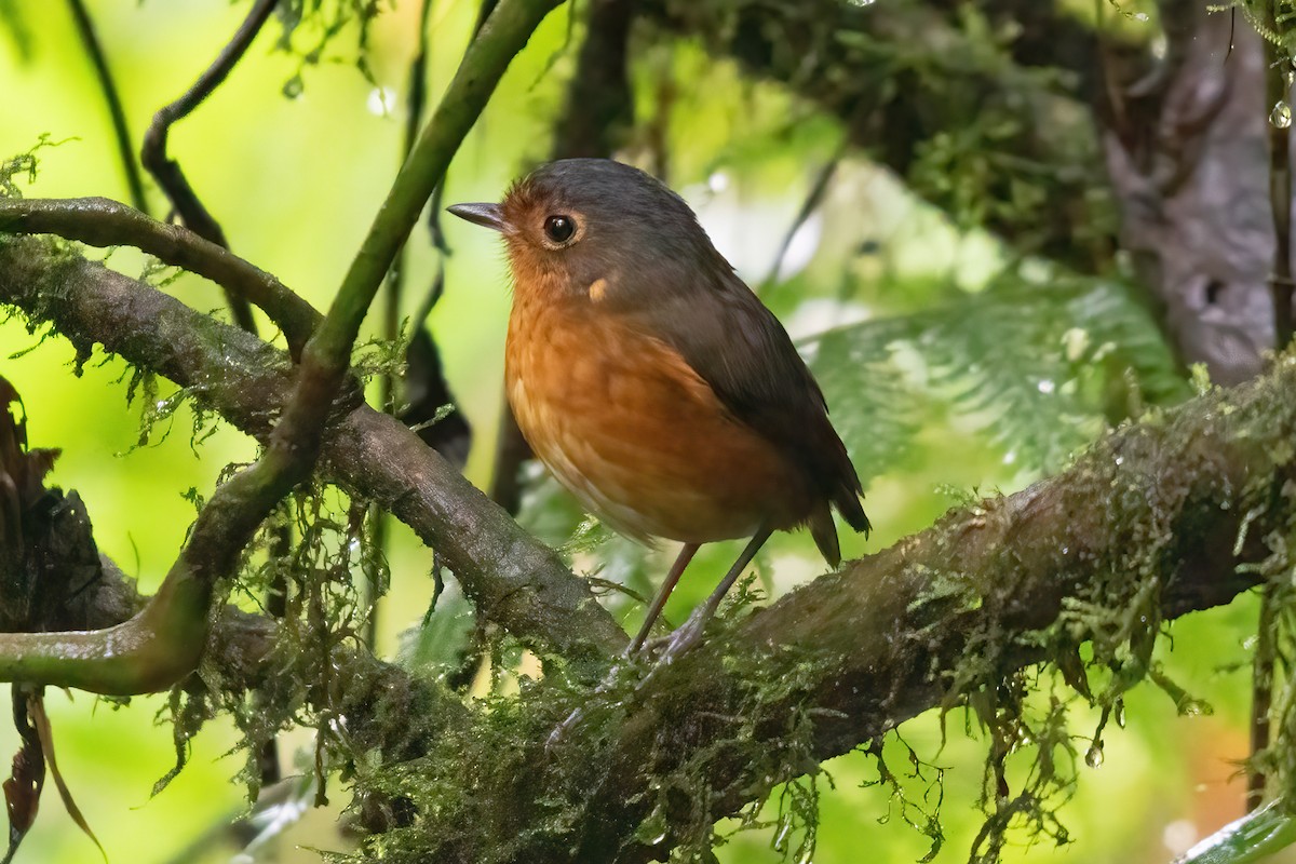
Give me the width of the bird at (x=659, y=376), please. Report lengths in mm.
62 millimeters
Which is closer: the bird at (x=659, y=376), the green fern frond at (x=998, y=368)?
the bird
